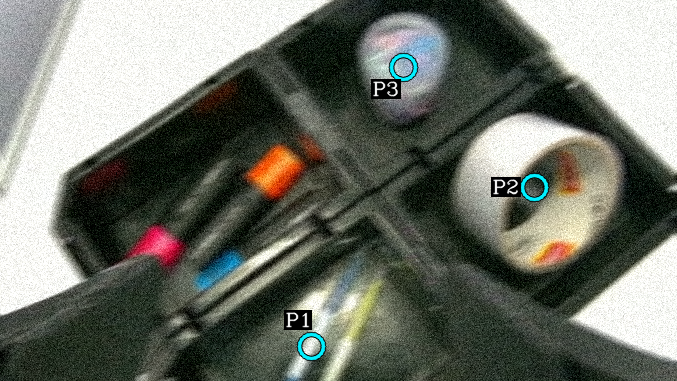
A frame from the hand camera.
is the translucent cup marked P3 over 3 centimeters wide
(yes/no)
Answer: yes
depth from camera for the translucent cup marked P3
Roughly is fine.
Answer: approx. 36 centimeters
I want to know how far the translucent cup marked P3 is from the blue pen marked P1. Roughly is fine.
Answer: approx. 20 centimeters
